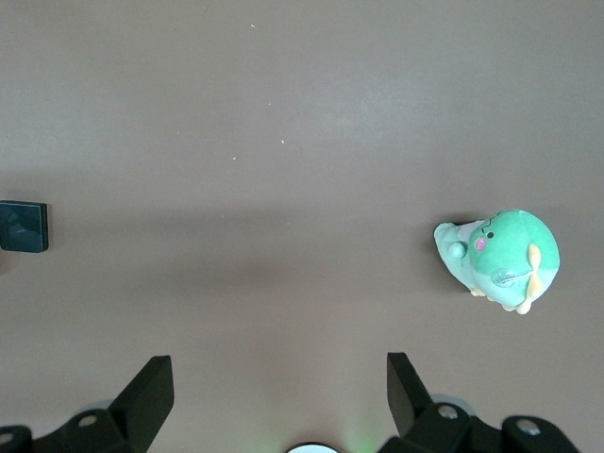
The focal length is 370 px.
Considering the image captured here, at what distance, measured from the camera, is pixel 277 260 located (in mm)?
622

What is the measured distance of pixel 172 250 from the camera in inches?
24.55

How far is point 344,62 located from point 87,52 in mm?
399

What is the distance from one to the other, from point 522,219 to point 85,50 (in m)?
0.672

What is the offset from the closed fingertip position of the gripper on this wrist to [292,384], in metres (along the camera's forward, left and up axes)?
(0.506, 0.012, -0.228)

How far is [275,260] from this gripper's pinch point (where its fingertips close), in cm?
46.0

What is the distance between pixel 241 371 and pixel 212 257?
0.724 feet

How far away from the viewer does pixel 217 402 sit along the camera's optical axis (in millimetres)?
681

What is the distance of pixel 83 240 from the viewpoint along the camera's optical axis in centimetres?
62.4

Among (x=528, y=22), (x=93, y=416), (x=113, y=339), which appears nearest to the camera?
(x=93, y=416)

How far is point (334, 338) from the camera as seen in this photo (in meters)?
0.649

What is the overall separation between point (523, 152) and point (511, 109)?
7.1 cm

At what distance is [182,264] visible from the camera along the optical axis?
2.061ft

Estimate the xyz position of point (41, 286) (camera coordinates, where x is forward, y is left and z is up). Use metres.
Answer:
(0.643, 0.468, -0.104)

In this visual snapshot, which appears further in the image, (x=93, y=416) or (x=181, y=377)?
(x=181, y=377)

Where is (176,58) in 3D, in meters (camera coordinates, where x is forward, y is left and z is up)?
(0.559, 0.198, 0.262)

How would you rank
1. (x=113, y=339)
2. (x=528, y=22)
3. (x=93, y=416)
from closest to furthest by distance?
(x=93, y=416)
(x=528, y=22)
(x=113, y=339)

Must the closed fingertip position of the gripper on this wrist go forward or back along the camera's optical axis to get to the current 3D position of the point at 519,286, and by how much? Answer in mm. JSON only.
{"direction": "forward", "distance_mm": 281}

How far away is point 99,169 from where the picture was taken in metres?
0.598

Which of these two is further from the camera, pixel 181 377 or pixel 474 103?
pixel 181 377

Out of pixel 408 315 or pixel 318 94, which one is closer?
pixel 318 94

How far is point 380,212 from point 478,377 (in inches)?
14.09

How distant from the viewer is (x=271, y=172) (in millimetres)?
593

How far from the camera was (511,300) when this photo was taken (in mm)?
460

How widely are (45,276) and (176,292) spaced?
0.772 feet

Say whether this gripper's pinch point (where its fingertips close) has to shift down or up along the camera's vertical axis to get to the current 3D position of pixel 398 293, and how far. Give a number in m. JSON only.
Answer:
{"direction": "down", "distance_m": 0.054}

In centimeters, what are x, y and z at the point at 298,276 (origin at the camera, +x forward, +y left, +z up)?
(62.7, 1.0, -8.4)
